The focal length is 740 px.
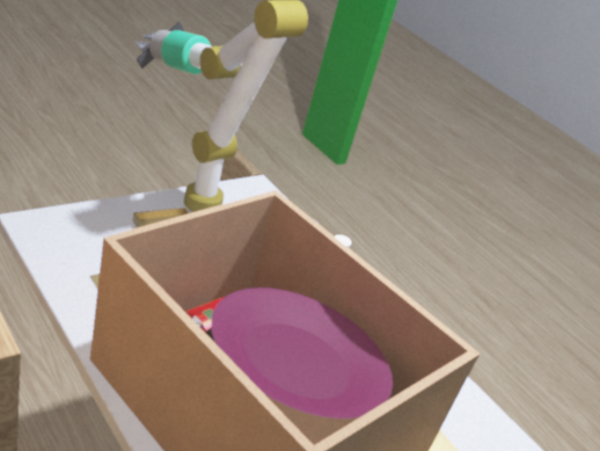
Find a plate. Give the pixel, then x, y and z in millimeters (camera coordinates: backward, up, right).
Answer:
(302, 353), at (-975, -168, 4)

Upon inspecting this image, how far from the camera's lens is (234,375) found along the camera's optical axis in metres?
0.801

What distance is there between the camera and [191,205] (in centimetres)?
142.3

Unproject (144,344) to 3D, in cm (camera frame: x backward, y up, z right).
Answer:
(-93.2, -15.1, -19.7)

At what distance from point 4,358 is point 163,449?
66.9 cm

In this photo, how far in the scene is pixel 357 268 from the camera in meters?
1.038

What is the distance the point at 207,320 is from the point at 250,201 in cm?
18.6

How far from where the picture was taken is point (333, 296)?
42.83 inches

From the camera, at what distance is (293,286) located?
1148 millimetres

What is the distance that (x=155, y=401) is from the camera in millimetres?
946

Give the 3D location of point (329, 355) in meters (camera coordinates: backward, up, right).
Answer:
(-0.994, -0.175, 0.040)

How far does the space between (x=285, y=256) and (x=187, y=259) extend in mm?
161

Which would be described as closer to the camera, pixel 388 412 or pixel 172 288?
pixel 388 412

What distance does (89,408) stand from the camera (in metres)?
2.069

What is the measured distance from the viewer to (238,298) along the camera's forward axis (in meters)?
0.995

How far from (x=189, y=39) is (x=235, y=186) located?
0.323 meters

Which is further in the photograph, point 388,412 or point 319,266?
point 319,266
